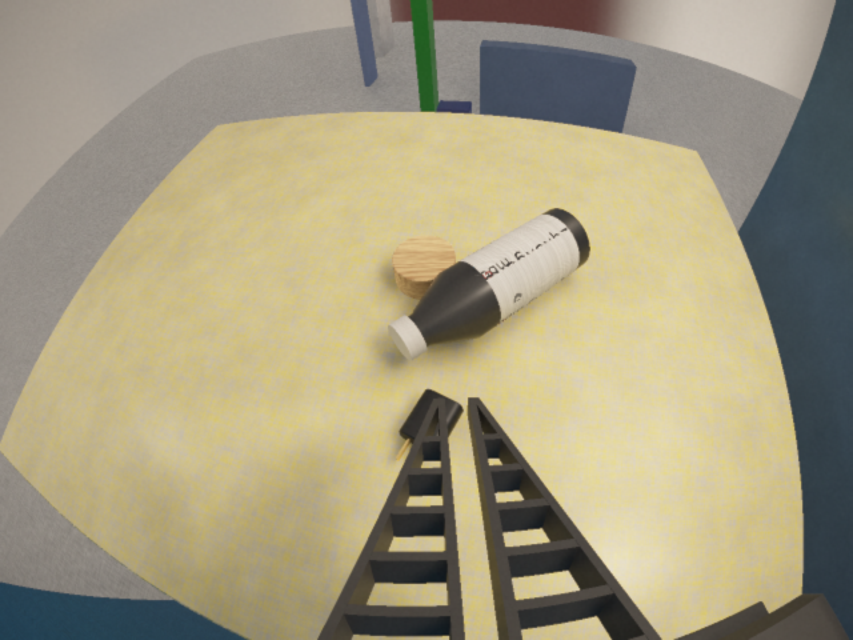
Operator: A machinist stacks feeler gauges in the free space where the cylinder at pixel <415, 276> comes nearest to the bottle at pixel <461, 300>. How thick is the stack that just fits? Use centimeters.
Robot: 0.5
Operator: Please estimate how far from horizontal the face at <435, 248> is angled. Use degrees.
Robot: 0
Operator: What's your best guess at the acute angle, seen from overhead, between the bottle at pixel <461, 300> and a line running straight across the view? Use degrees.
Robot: 35
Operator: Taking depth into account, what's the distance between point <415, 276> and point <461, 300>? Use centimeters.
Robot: 6.3
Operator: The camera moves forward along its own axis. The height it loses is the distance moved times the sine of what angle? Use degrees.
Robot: 55
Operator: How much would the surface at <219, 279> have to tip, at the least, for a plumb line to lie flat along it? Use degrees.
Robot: 90
